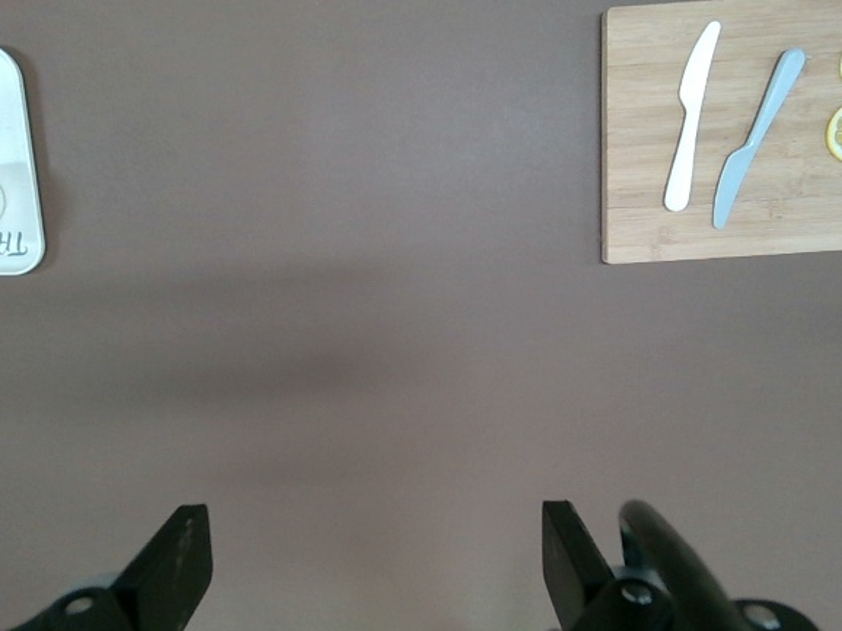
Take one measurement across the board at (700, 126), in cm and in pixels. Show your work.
Real span ~ 21.6 cm
Endpoints: (602, 126), (825, 126)
Span in pixels = 825 - 602 = 223 px
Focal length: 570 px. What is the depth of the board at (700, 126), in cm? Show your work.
Depth = focal length * real span / span in pixels = 570 * 21.6 / 223 = 55.2 cm
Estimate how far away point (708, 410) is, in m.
0.605
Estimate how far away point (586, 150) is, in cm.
55.3
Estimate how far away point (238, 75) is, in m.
0.538
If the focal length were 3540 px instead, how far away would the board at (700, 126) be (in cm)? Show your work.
Depth = focal length * real span / span in pixels = 3540 * 21.6 / 223 = 342.9 cm
